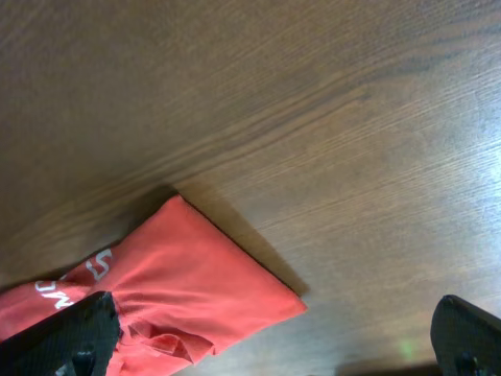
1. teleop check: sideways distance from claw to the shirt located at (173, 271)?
left: 10.1 centimetres
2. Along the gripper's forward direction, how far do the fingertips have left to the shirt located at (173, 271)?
around 19.8 centimetres
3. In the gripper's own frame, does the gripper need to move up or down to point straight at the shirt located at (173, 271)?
down
